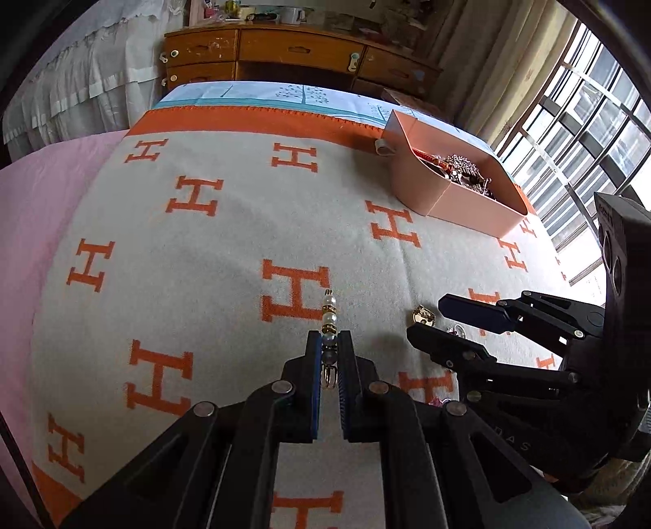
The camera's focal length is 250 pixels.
<question>Can you tell me whether the H-patterned blanket at (228, 228) or the pearl pin at (328, 319) is closer to the camera?</question>
<answer>the pearl pin</answer>
<question>What's the camera depth reading for the point at (307, 94) (centimeters)?</question>
<answer>about 33.2 centimeters</answer>
<question>Quick check: how far is the point at (307, 94) from the H-patterned blanket at (228, 228) (centimeters)?</question>
<answer>about 30.8 centimeters</answer>
<question>What's the distance to the point at (497, 291) from the camera position (centimeters)?</question>
<answer>about 20.8 centimeters</answer>
<question>The point at (250, 182) or the point at (368, 94): which one is farther away from the camera?</question>
<answer>the point at (368, 94)</answer>
<question>camera to the point at (322, 314) longer than camera to the point at (375, 202)? Reply YES or NO.</question>
<answer>NO</answer>
<question>Estimate depth: the point at (450, 364). Measure in centimeters.</question>
<answer>about 12.2 centimeters</answer>
